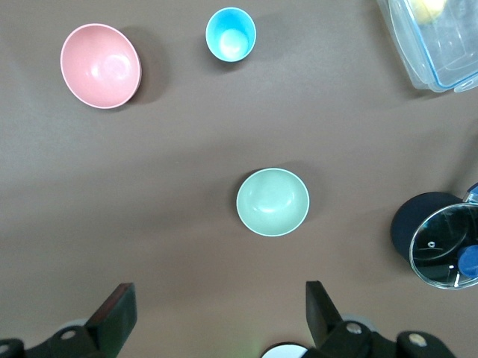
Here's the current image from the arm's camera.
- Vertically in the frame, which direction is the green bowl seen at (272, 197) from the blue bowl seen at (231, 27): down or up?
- Down
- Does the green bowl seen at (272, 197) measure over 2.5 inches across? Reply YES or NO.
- YES
